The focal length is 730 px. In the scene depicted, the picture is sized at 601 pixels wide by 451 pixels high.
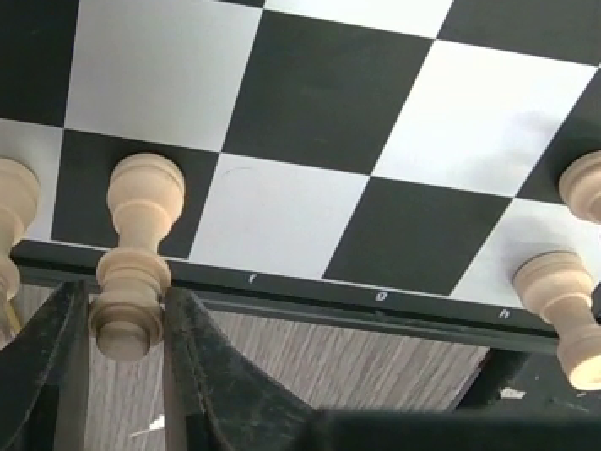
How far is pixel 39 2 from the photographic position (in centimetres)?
13.5

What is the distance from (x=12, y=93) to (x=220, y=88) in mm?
44

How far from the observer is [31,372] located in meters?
0.089

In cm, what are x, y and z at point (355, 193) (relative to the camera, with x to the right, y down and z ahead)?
(1.2, -0.8, 17.9)

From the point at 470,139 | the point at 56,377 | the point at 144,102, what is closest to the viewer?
the point at 56,377

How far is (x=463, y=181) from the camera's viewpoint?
18.1cm

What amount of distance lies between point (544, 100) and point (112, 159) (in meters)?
0.094

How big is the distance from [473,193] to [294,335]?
85 mm

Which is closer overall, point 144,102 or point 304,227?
point 144,102

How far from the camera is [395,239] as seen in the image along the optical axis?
0.191 metres

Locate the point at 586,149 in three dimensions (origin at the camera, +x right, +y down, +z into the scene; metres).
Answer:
(0.062, -0.017, 0.180)

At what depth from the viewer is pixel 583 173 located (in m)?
0.179

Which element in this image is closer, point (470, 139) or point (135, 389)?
point (470, 139)

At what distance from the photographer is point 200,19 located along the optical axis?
0.468 feet

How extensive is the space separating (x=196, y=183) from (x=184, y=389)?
0.088 m

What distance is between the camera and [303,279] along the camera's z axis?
197 mm

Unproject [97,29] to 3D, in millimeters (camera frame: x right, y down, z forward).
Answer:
(-40, -39, 140)

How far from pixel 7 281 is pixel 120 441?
15.5 cm

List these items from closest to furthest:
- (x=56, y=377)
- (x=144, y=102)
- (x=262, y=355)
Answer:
1. (x=56, y=377)
2. (x=144, y=102)
3. (x=262, y=355)

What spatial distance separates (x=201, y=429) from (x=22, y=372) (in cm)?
2.9

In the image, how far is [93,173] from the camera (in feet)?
0.538

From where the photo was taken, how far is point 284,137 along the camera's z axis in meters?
0.165

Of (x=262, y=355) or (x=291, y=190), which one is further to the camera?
(x=262, y=355)
